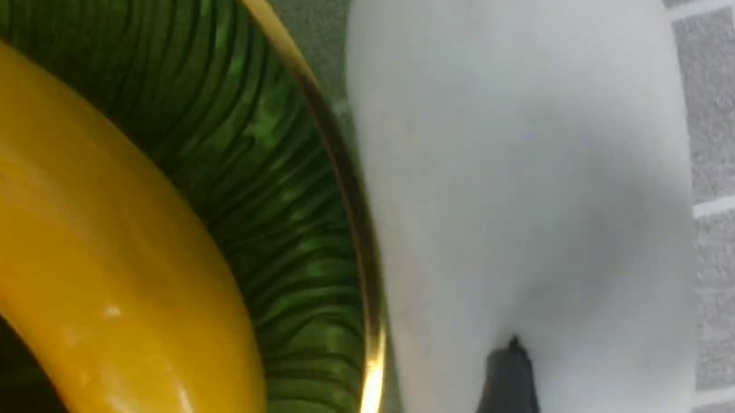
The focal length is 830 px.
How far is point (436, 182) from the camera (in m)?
0.136
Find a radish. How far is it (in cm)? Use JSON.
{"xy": [525, 126], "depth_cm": 13.2}
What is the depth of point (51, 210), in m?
0.144
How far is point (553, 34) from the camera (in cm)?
13.1
